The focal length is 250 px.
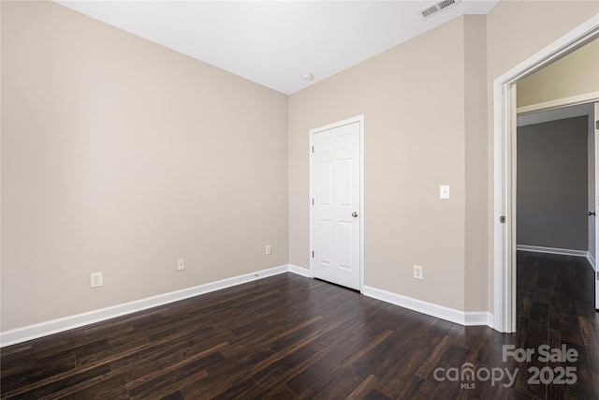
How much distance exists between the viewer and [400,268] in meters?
2.76

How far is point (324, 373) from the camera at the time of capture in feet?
5.49

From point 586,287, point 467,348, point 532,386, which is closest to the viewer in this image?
point 532,386

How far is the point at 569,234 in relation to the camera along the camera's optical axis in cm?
515

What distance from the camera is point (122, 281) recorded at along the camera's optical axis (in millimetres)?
2535

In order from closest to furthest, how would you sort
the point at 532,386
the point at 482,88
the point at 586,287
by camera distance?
the point at 532,386, the point at 482,88, the point at 586,287

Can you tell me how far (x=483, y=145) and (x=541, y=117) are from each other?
14.7 feet

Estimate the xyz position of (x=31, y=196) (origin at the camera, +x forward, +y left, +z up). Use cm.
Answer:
(208, 219, 3)

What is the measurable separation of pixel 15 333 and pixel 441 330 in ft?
11.5

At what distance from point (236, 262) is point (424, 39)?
11.1ft

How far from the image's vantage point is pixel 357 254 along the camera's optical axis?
3.18 m

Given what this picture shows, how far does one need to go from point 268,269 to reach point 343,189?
1643mm

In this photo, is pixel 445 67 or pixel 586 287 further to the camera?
pixel 586 287

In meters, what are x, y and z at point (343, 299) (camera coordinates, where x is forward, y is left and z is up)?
(2.93, -0.51, -1.14)

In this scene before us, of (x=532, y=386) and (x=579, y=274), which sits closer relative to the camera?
(x=532, y=386)

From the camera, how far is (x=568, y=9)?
157 centimetres

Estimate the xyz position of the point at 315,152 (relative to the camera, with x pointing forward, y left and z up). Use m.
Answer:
(3.71, -0.24, 0.70)

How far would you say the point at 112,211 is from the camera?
247 centimetres

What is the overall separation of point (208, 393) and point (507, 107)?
10.0 feet

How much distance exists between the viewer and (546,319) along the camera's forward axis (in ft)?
7.70

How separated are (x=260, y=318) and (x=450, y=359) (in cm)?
160

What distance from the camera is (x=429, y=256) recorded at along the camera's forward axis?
2.55m

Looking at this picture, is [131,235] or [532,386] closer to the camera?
[532,386]
